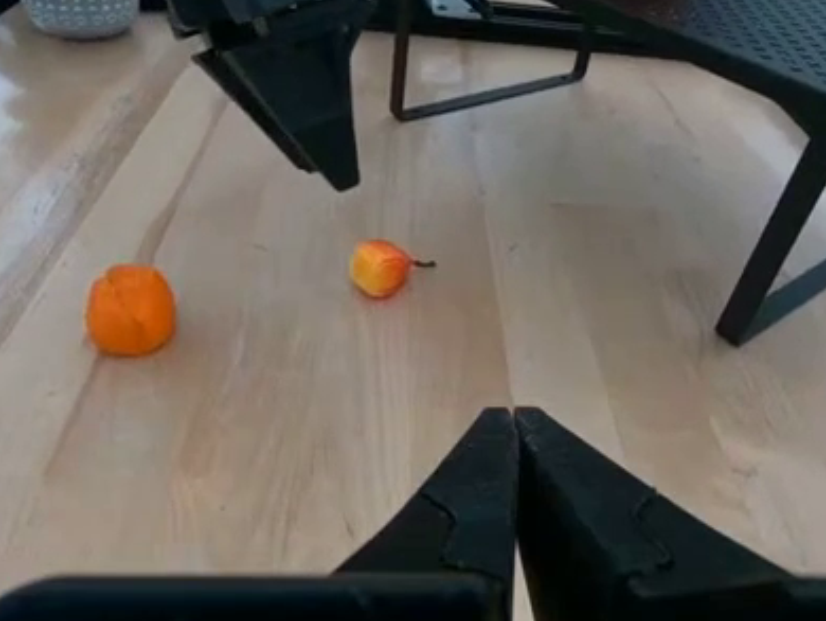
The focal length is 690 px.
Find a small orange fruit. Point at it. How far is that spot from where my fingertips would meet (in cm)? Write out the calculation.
Where the fingertips would meet: at (507, 435), depth ≈ 10.9 cm
Small orange fruit: at (130, 310), depth ≈ 30.0 cm
Forward = object depth - fingertip depth = 30.0 - 10.9 = 19.1 cm
Right of the fingertips ≈ -14.7 cm
Down from the fingertips ≈ -2.2 cm
Total distance = √(forward² + right² + down²) = √(19.1² + (-14.7)² + (-2.2)²) = 24.2 cm
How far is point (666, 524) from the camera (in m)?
0.067
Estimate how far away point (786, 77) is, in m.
0.293
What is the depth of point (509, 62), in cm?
65.3
